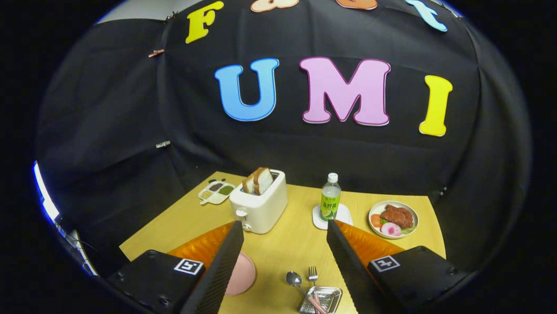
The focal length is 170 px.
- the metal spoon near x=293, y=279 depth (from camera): 0.323 metres
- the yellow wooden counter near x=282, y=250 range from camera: 0.457 metres
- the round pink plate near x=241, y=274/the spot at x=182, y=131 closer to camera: the round pink plate near x=241, y=274
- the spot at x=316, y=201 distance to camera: 0.700 metres
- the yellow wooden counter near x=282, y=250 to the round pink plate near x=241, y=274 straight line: 0.157 metres
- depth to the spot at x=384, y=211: 0.517 metres
